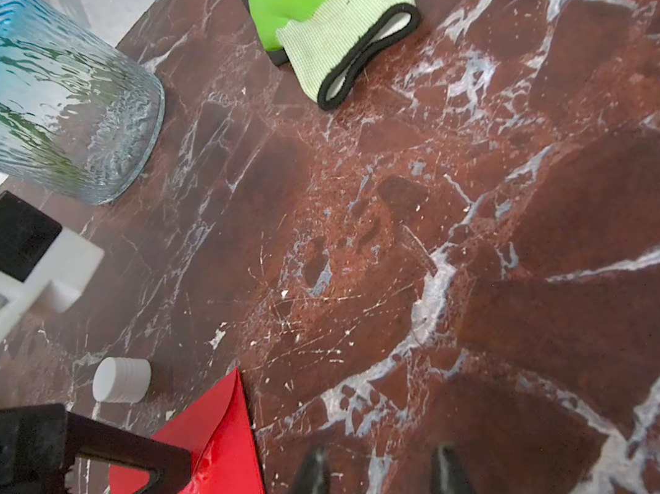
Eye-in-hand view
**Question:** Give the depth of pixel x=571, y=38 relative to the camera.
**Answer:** The camera is 6.5 inches from pixel x=571, y=38.

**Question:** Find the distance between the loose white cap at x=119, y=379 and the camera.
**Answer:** I'd estimate 10.3 inches.

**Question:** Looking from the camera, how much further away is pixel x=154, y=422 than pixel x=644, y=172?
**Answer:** Roughly 5.0 inches.

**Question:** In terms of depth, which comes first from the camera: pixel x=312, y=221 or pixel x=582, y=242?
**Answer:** Pixel x=582, y=242 sits closer.

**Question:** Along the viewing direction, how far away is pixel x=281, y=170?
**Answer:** The camera is 10.2 inches from pixel x=281, y=170.

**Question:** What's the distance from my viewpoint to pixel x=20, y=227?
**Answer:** 7.4 inches from the camera.

